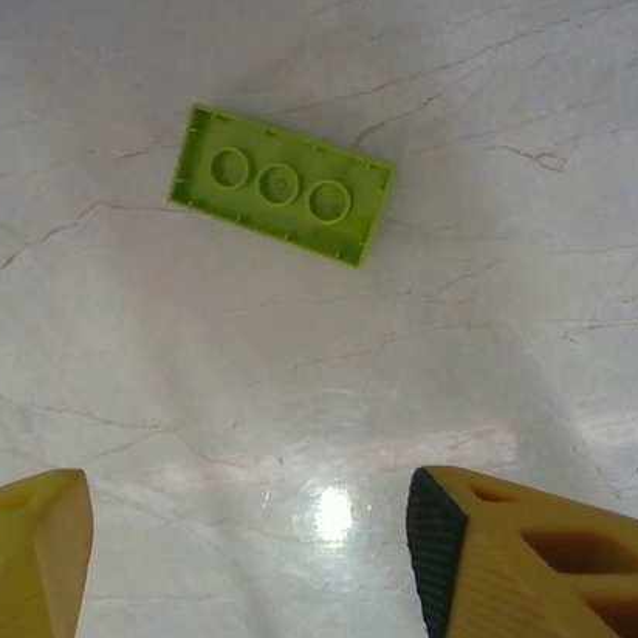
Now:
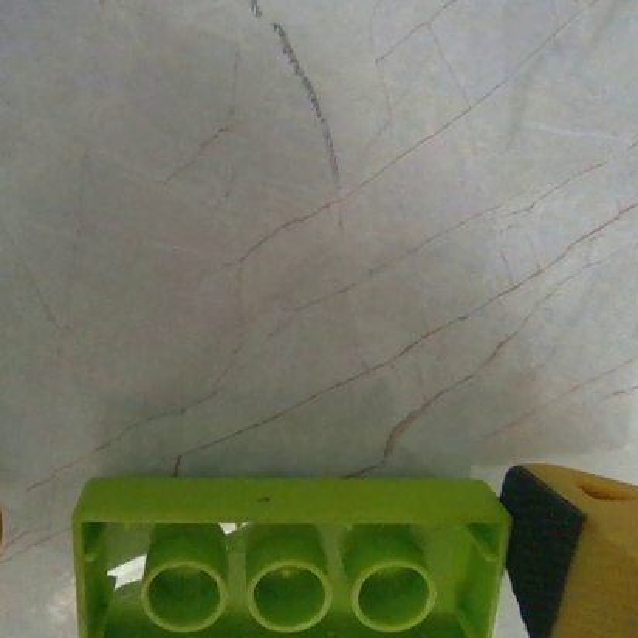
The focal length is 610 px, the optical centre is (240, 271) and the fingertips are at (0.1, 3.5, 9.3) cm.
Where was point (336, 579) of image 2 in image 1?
[302, 182]
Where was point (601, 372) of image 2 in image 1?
[484, 131]
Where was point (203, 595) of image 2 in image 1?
[238, 174]
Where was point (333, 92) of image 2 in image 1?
out of view
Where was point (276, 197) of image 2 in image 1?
out of view
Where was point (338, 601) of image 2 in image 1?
[300, 194]
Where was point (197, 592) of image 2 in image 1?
[235, 171]
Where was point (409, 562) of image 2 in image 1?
[342, 186]
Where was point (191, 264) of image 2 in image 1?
[287, 12]
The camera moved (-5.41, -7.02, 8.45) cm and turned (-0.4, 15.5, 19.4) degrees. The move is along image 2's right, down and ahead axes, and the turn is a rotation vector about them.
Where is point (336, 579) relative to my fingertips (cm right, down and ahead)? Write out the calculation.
In image 1: (302, 182)
Lens distortion: small
Corrected for the turn = (302, 182) rotated by (0.4, -15.5, -19.4) degrees = (104, 189)
Disparity in y = 189 − 579 = -390 px
Pixels from centre = 189 − 271 = -82 px
Depth = (focal length × move down − pixels from centre × move ahead) ÷ disparity = (610 × (-7.02) − (-82) × 8.45) ÷ (-390) = (-4282.2 − (-692.9)) ÷ (-390) = -3589.3 ÷ (-390) = 9.2 cm
Right of the camera = (x − centre x) × depth ÷ focal length = (336 − 240) × 9.2 ÷ 610 = 1.4 cm
Down from the camera = (y − centre y) × depth ÷ focal length = (579 − 271) × 9.2 ÷ 610 = 4.6 cm
From the fingertips = (right, down, depth) − fingertips = (1.4, 4.6, 9.2) − (0.1, 3.5, 9.3) = (1.3, 1.1, -0.1) cm
Is that point where the fingertips would close? maybe
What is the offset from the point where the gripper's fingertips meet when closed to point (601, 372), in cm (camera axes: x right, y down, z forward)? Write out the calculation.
In image 1: (484, 131)
Lens distortion: small
Corrected for the turn = (484, 131) rotated by (0.4, -15.5, -19.4) degrees = (254, 92)
Disparity in x = 254 − 601 = -347 px
Pixels from centre = 254 − 240 = 14 px
Depth = (focal length × move right − pixels from centre × move ahead) ÷ disparity = (610 × (-5.41) − 14 × 8.45) ÷ (-347) = (-3300.1 − 118.3) ÷ (-347) = -3418.4 ÷ (-347) = 9.9 cm
Right of the camera = (x − centre x) × depth ÷ focal length = (601 − 240) × 9.9 ÷ 610 = 5.9 cm
Down from the camera = (y − centre y) × depth ÷ focal length = (372 − 271) × 9.9 ÷ 610 = 1.6 cm
From the fingertips = (right, down, depth) − fingertips = (5.9, 1.6, 9.9) − (0.1, 3.5, 9.3) = (5.8, -1.9, 0.6) cm
Is that point where the fingertips would close? no
